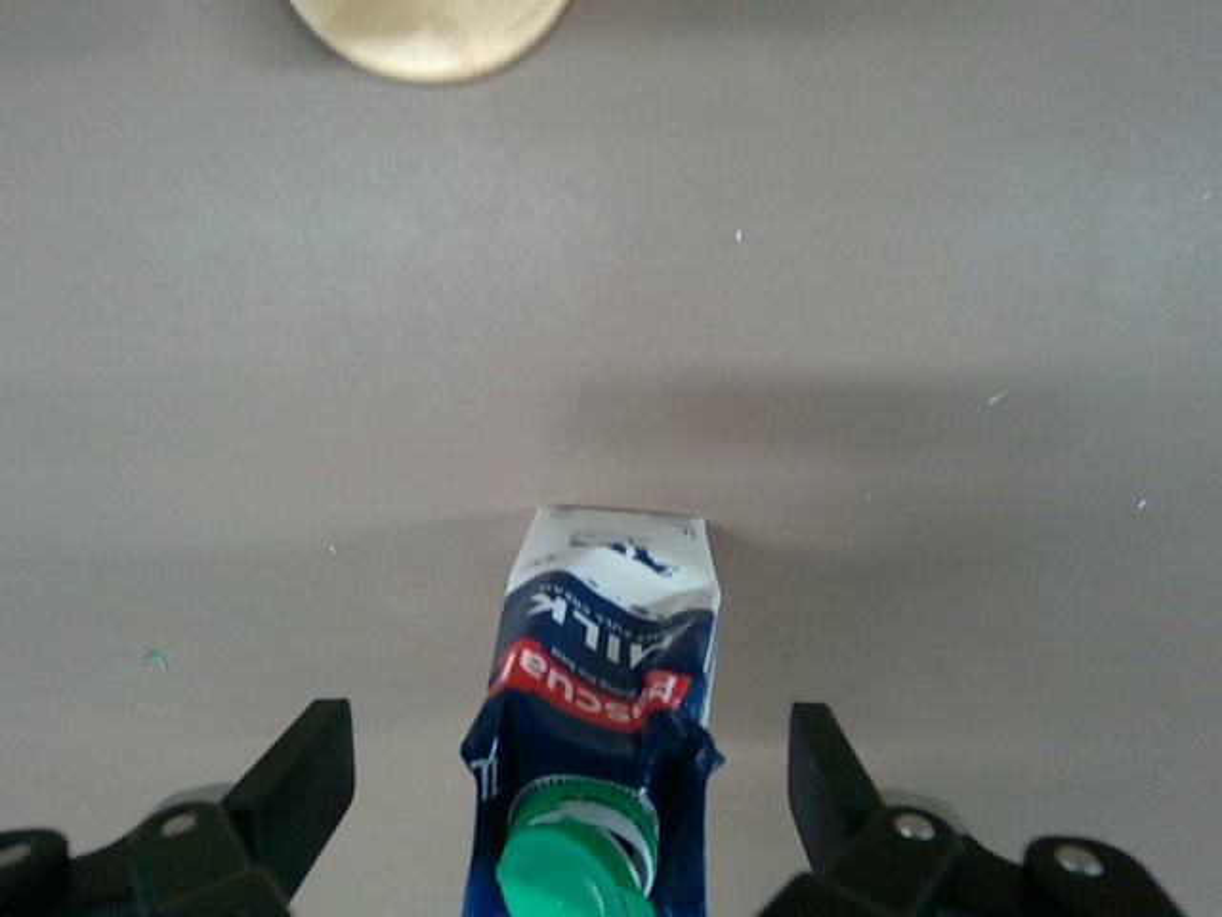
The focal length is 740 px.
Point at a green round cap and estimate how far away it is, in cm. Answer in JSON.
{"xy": [562, 868], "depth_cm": 14.0}
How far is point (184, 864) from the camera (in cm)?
9.5
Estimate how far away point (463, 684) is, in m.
0.35
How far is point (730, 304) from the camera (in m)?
0.31
